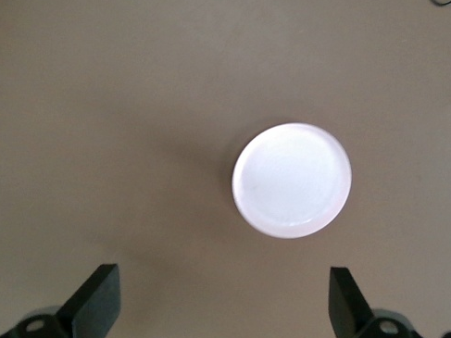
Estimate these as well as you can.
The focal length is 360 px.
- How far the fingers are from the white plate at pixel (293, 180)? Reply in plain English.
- Around 414 mm, I'd say.
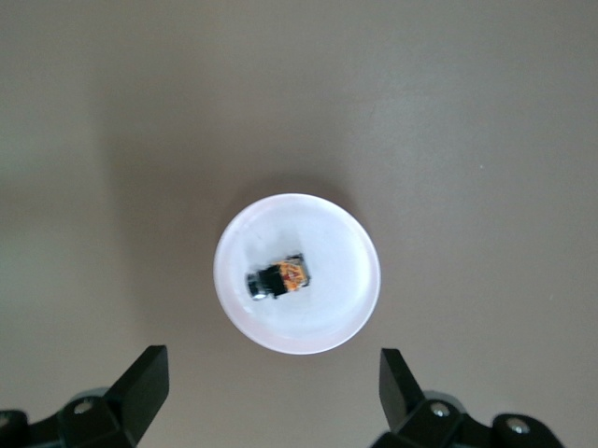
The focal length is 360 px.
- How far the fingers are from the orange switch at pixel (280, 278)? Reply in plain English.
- Around 226 mm, I'd say.
